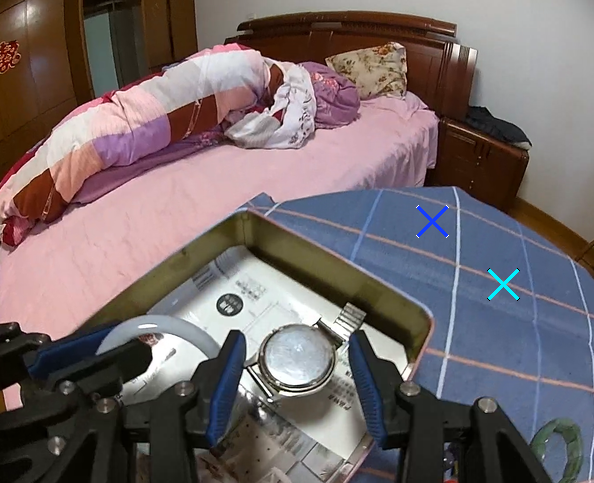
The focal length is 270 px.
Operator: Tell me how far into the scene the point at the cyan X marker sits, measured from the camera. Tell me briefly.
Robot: Looks like 197 millimetres.
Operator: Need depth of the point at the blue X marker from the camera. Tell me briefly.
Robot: Around 256 millimetres.
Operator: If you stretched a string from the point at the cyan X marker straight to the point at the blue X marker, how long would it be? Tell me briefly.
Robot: About 97 millimetres apart.
